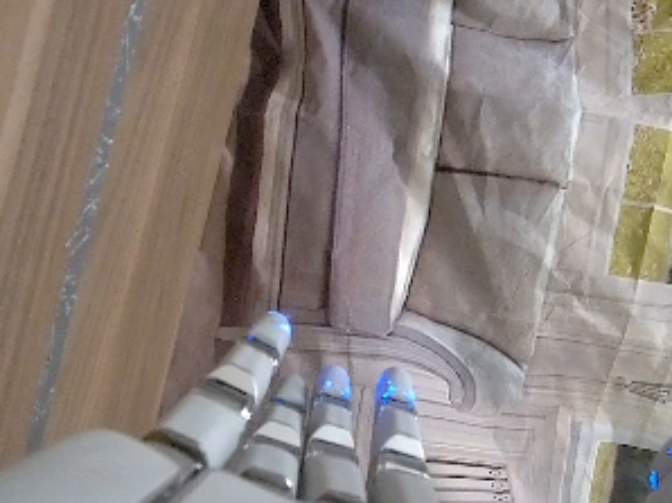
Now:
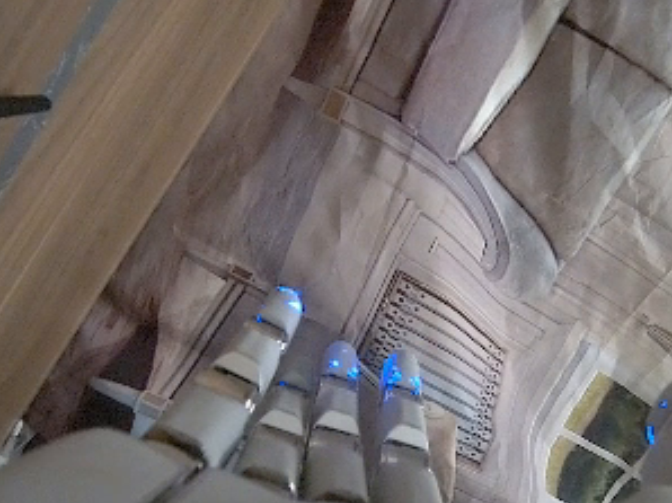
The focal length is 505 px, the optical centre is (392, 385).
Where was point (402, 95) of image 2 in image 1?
[323, 304]
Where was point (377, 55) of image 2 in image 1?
[289, 279]
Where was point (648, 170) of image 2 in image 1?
[567, 257]
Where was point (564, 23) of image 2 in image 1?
[441, 170]
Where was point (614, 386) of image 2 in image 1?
[620, 448]
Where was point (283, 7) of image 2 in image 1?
[192, 274]
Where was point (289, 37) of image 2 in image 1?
[206, 295]
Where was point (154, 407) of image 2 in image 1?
out of view
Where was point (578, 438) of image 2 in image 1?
out of view
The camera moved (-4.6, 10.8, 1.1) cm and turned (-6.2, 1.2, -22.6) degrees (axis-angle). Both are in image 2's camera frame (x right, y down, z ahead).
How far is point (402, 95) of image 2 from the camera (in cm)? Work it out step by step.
Match in image 1: (323, 304)
Lens distortion: small, but non-square pixels can throw off triangulation
Depth ~ 49.2 cm
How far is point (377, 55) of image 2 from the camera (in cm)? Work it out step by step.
Match in image 1: (289, 279)
Lens distortion: small, but non-square pixels can throw off triangulation
Depth ~ 49.1 cm
